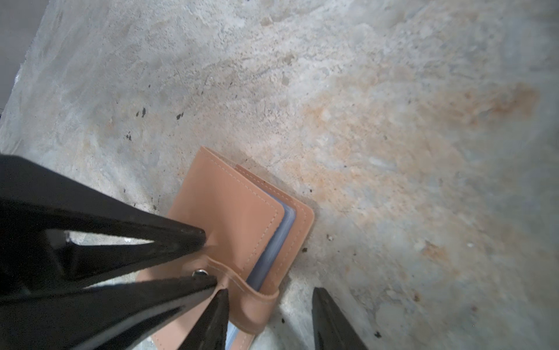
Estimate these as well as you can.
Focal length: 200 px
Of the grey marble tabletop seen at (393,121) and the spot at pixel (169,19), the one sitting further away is the spot at pixel (169,19).
